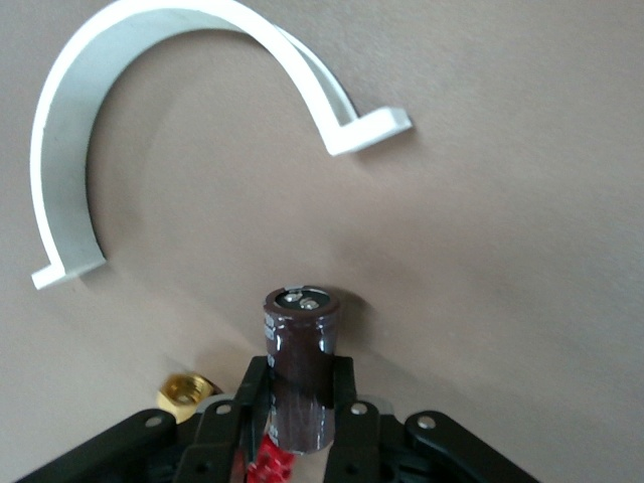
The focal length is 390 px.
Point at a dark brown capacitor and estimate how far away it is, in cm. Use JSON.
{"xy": [301, 323], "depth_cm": 13.8}
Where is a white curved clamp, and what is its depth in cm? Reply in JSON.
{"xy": [60, 151], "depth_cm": 18.7}
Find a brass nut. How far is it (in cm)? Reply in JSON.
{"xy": [185, 393], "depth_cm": 19.5}
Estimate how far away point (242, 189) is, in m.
0.177
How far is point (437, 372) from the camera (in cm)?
16.5
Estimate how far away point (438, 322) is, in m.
0.160
